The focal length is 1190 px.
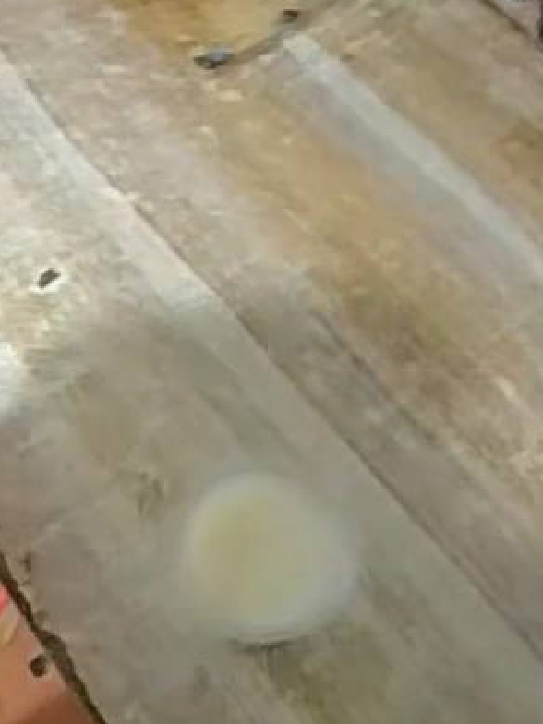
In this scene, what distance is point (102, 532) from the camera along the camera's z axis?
0.664 metres

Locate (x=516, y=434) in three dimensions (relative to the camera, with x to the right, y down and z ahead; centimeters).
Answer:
(14.1, 4.2, 70.3)

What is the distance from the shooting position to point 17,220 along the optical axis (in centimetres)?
76.6

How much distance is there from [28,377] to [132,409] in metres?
0.069

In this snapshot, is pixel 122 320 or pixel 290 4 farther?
pixel 290 4

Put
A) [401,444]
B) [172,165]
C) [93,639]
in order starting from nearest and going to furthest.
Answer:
[93,639] < [401,444] < [172,165]

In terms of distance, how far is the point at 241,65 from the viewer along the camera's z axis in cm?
82.6

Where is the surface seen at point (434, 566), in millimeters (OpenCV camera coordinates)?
(86, 109, 643)

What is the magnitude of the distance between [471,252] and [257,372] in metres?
0.163

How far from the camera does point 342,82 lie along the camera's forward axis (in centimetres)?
82.2

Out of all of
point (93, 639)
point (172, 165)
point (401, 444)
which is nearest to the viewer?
point (93, 639)

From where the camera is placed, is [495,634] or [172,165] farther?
[172,165]

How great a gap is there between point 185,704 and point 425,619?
135 mm

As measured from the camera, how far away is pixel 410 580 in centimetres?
64.1

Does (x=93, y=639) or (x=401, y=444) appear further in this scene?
(x=401, y=444)

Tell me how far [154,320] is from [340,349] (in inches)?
4.56

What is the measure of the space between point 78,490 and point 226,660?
12.8 centimetres

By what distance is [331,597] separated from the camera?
56.2 cm

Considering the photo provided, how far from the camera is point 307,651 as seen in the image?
0.637 metres

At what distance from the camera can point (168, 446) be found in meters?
0.686

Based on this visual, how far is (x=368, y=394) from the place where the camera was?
708 millimetres

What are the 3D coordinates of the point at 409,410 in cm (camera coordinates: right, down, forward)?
(8.0, 2.9, 70.5)

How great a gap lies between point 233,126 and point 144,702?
1.257 feet
